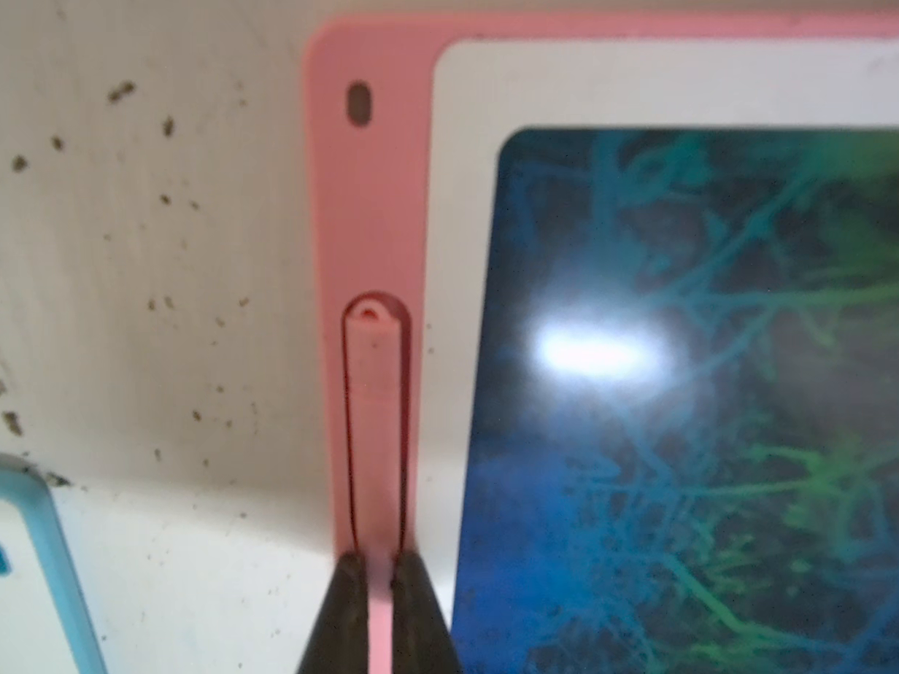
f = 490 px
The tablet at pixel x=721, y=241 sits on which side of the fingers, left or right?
right

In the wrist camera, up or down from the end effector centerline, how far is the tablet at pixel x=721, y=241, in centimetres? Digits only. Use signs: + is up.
6.5

